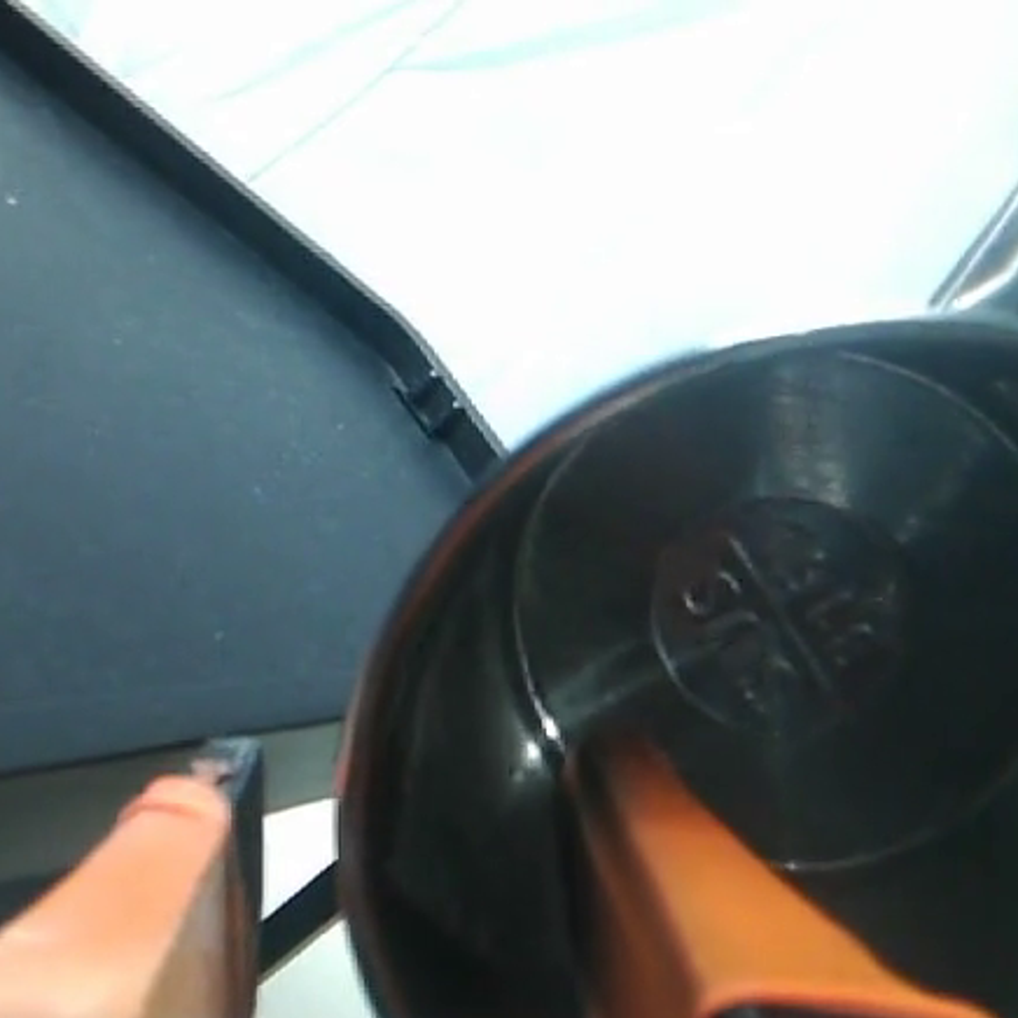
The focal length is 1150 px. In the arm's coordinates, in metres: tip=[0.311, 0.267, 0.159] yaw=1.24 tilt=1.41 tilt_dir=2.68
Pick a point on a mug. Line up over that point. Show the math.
Mug: pixel (785, 608)
Going straight down, the gripper lands at: (425, 821)
Gap right in the picture ≈ 0.022 m
Gap up in the picture ≈ 0.019 m
Picture right, in the arm's axes = (cos(yaw), sin(yaw)) = (cos(1.24), sin(1.24)) = (0.325, 0.946)
Picture up, in the arm's axes = (-sin(yaw), cos(yaw)) = (-0.946, 0.325)
Move = gap right × picture right + gap up × picture up = 0.022 × (0.325, 0.946) + 0.019 × (-0.946, 0.325) = (-0.011, 0.027) m
Goal = tip + move = (0.311, 0.267) + (-0.011, 0.027) = (0.300, 0.294) m
Distance to move = √((-0.011)² + 0.027²) = 0.029 m
Lined up before the move (within 0.02 m)? 0.029 ≥ 0.02, so no
